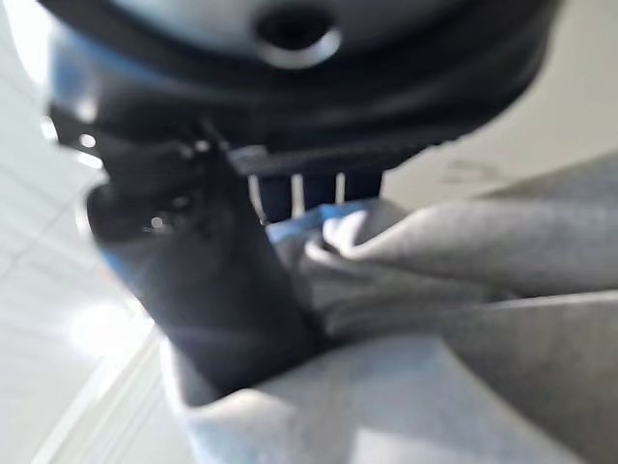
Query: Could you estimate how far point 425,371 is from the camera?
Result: ~64 millimeters
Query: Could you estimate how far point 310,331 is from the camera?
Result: ~82 millimeters
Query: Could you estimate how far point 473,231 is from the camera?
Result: ~76 millimeters
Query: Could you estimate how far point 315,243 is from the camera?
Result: ~105 millimeters
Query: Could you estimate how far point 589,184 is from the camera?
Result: ~71 millimeters
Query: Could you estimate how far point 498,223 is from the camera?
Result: ~75 millimeters
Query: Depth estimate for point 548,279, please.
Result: ~71 millimeters
